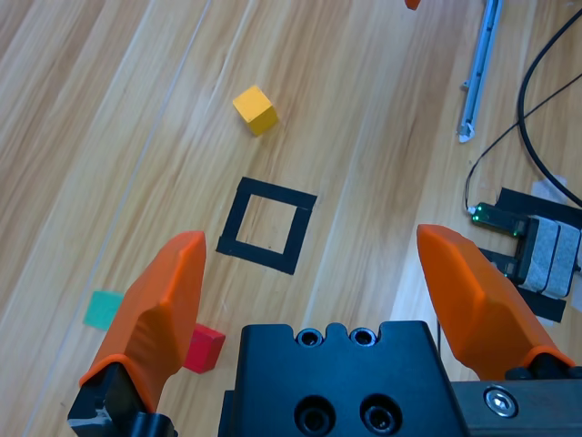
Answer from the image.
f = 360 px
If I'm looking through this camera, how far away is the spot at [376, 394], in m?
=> about 0.066 metres
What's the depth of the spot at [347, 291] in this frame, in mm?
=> about 409 millimetres
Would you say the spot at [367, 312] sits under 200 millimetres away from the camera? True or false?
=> false
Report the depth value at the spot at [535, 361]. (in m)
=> about 0.081 metres
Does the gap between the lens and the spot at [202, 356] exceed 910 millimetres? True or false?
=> false
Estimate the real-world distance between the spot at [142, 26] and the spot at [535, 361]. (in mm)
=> about 657 millimetres
